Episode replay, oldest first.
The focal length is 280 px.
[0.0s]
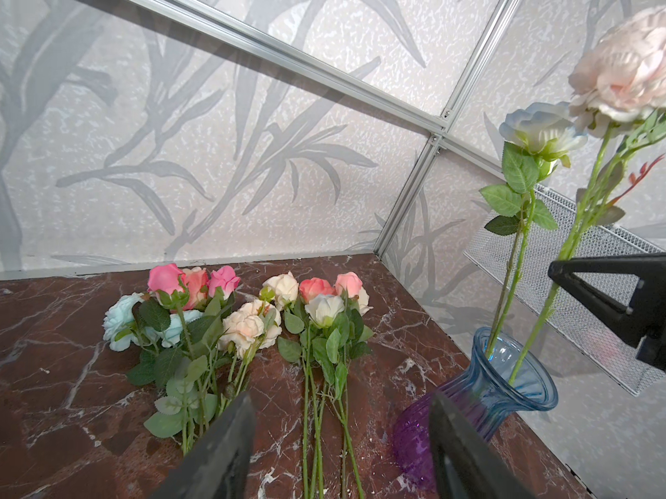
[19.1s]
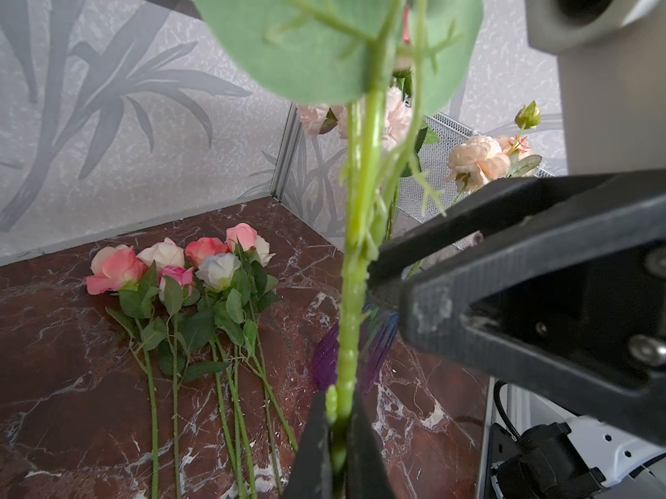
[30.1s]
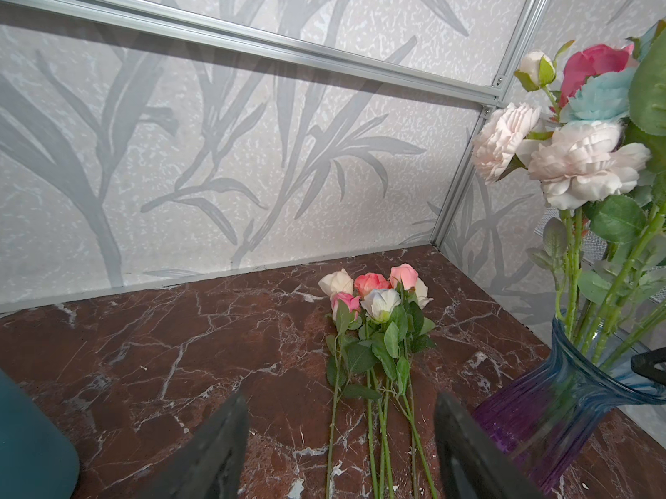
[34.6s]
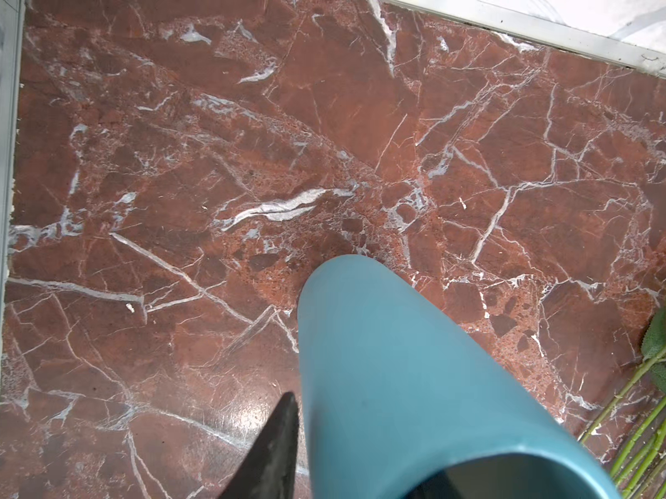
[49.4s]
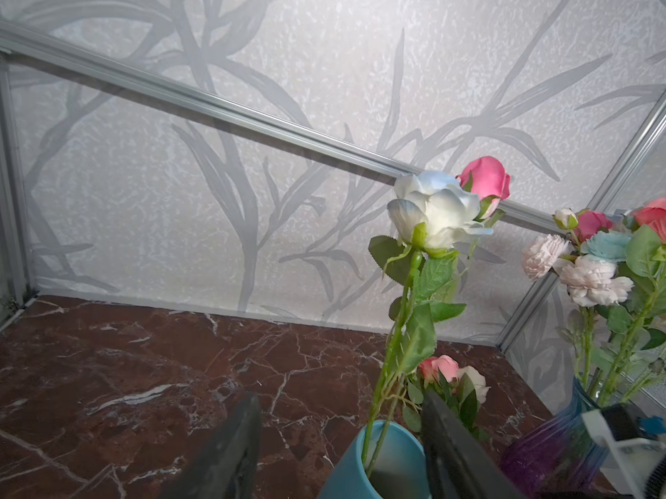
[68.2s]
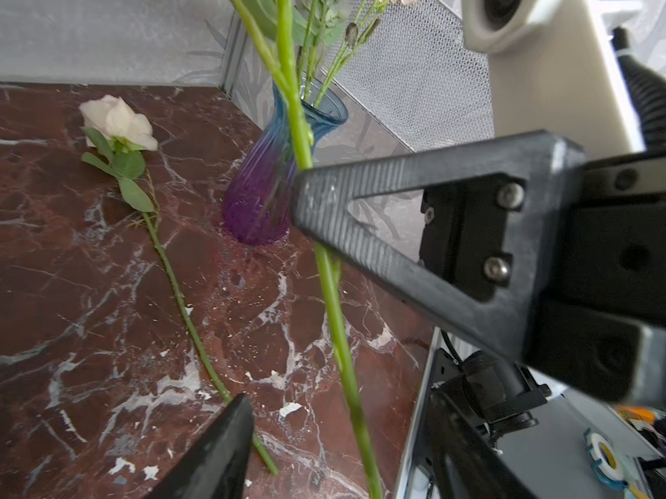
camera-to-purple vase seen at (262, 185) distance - 38.4 centimeters
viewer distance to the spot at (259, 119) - 75.1 centimeters
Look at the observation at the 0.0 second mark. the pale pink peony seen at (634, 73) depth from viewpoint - 19.2 centimeters
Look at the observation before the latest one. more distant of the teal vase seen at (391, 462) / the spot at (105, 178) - the spot at (105, 178)
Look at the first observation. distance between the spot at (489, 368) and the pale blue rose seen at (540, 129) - 25.6 centimeters
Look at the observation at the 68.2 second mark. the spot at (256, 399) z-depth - 31.1 centimeters
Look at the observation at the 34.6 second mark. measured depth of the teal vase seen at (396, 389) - 7.2 centimeters
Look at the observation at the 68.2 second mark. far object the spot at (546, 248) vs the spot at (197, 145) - the spot at (197, 145)
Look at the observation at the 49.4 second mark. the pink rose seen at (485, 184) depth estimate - 26.6 centimeters
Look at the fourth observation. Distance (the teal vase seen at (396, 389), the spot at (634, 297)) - 40.0 centimeters
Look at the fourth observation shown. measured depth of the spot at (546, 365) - 30.1 centimeters
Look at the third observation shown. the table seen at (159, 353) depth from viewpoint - 42.2 centimeters
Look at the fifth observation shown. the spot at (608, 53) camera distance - 55.8 centimeters
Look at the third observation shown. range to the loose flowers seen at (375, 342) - 46.7 centimeters
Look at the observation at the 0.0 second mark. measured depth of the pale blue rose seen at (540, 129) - 30.9 centimeters
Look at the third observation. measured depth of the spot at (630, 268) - 23.6 centimeters
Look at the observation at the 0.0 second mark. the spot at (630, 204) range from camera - 49.5 centimeters
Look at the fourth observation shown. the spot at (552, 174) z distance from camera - 28.5 centimeters
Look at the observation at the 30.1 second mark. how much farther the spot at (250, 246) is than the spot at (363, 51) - 11.1 centimeters
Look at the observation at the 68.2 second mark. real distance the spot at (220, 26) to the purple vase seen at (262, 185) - 48.5 centimeters
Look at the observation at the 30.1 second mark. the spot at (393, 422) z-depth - 40.0 centimeters
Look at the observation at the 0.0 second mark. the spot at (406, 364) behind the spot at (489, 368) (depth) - 27.2 centimeters
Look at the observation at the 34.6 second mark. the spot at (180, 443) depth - 26.8 centimeters
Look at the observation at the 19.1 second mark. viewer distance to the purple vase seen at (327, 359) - 43.2 centimeters
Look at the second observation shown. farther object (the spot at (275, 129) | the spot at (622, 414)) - the spot at (275, 129)
